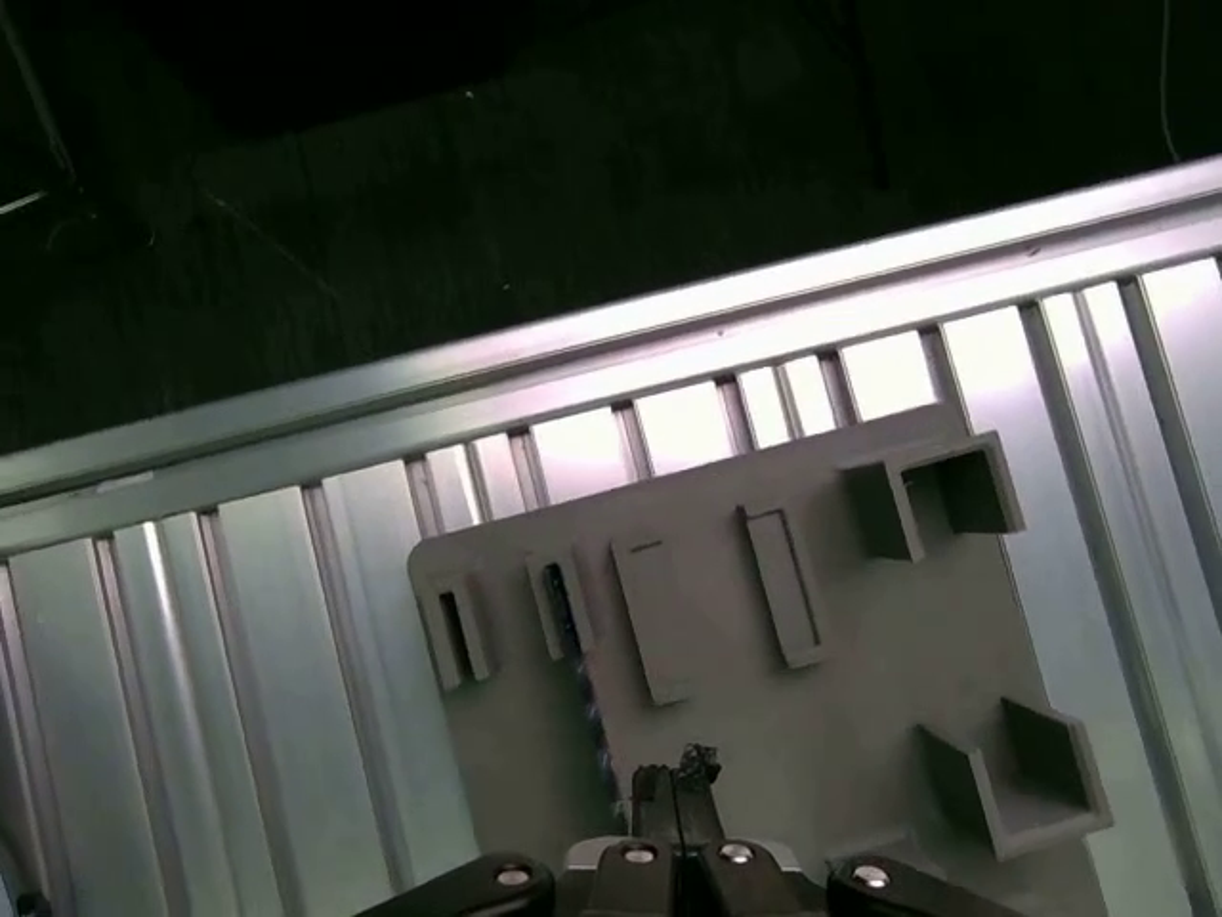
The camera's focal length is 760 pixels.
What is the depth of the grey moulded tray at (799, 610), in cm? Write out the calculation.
Physical size: about 20.8 cm
Edges: (471, 802), (1032, 655)
Size in pixels = sqrt((1032 - 471)^2 + (802 - 655)^2) = 580 px
Depth = focal length * physical size / size in pixels = 760 * 20.8 / 580 = 27.3 cm
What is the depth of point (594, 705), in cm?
26.3
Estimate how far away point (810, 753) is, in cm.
26.6
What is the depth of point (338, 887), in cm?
26.6
